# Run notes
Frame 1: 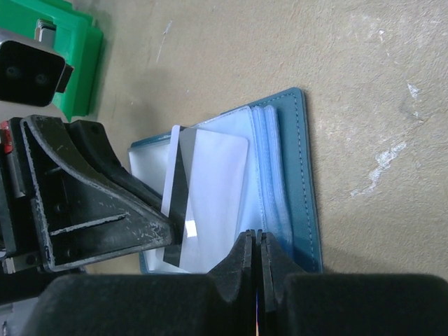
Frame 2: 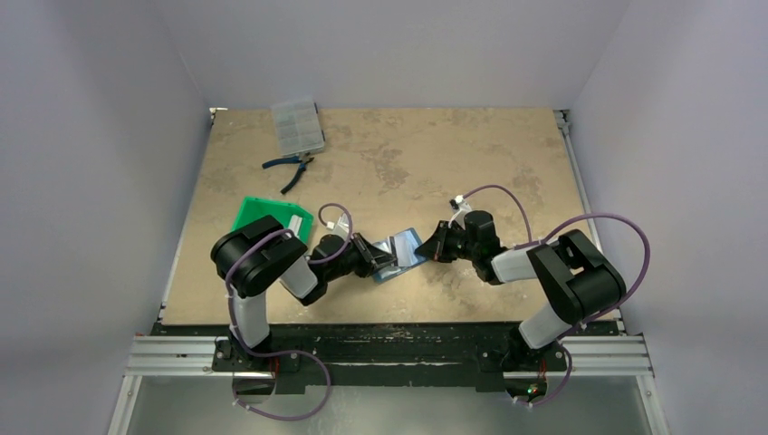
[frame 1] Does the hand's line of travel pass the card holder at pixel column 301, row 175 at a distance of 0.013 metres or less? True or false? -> False
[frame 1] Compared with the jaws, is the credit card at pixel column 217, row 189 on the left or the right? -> I'd say left.
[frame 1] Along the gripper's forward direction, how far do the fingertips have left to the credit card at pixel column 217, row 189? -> Estimated 0.031 metres.
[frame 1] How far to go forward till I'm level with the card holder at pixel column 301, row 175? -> About 0.014 metres.
